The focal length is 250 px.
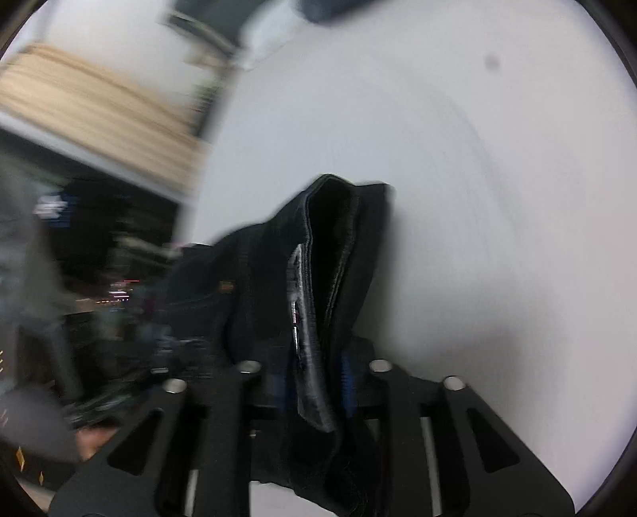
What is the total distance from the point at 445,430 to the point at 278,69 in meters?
0.646

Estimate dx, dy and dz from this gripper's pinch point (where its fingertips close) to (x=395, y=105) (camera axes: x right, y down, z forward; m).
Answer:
(0.072, -0.175, 0.056)

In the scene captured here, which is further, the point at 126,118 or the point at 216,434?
the point at 126,118

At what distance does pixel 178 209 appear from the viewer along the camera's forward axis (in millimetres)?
1455

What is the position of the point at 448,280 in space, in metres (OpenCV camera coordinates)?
(0.074, 0.013, 0.124)

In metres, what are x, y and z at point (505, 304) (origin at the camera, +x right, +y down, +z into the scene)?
(0.097, 0.024, 0.098)

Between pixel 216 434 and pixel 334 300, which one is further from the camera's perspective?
pixel 334 300

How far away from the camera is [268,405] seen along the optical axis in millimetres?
66

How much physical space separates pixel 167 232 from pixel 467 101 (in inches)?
67.11

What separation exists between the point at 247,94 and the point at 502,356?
28.23 inches

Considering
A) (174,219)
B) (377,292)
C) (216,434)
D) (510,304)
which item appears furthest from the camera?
(174,219)

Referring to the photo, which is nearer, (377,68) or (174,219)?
(377,68)

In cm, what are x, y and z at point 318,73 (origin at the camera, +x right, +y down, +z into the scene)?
(0.4, -28.7, 30.7)

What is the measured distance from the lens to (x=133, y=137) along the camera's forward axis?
3.294 ft

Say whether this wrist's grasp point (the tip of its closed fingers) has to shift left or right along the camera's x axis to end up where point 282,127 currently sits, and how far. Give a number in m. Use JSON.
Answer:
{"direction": "left", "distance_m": 0.048}

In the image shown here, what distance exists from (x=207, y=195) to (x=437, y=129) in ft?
1.364

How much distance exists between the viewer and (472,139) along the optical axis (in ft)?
0.430

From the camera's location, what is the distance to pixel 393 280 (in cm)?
14.8

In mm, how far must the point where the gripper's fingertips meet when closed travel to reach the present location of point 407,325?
52

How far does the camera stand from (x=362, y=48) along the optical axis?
0.257 m

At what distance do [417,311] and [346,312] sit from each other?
0.050 metres

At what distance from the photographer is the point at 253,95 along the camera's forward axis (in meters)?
0.494

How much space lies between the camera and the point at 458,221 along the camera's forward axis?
0.128m

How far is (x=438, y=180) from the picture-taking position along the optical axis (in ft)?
0.471

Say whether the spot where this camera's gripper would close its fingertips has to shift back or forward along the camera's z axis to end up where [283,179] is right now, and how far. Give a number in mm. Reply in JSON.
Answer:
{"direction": "forward", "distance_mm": 136}

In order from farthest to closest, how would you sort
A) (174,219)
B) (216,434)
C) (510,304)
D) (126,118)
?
(174,219) > (126,118) > (510,304) > (216,434)

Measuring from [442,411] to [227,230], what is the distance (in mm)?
319
